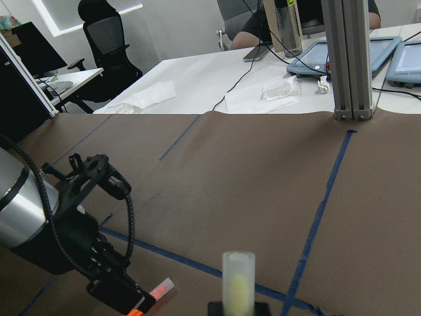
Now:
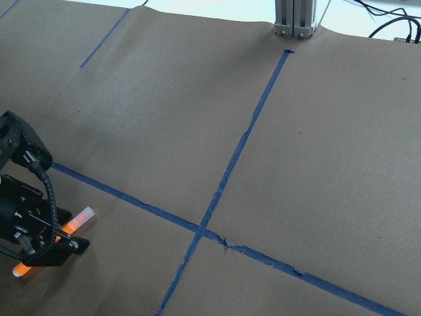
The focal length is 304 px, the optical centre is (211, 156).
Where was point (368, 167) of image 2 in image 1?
out of view
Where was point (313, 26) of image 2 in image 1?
[372, 108]
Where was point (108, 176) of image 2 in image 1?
[186, 249]
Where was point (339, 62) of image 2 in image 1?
[404, 136]
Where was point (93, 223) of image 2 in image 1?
[172, 295]
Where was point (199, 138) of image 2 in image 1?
[275, 210]
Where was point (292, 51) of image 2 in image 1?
[355, 131]
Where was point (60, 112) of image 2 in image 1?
[141, 196]
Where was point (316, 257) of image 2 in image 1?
out of view
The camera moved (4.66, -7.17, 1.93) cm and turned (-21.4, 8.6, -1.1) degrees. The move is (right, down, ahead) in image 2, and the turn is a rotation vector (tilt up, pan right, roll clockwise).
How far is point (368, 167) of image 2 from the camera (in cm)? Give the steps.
Same point in image 1: out of view, so can't triangulate
Depth by eye ≈ 39.7 cm
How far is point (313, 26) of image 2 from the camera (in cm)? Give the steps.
Same point in image 1: (372, 108)
Lens distortion: small
Corrected for the turn = (372, 108) rotated by (21.4, -8.6, 1.1) degrees = (336, -11)
Disparity in y = -11 − 26 = -37 px
Pixels from centre = -11 − 156 = -167 px
Depth = (focal length × move down − pixels from centre × move ahead) ÷ disparity = (304 × (-7.17) − (-167) × 1.93) ÷ (-37) = (-2179.68 − (-322.31)) ÷ (-37) = -1857.37 ÷ (-37) = 50.2 cm
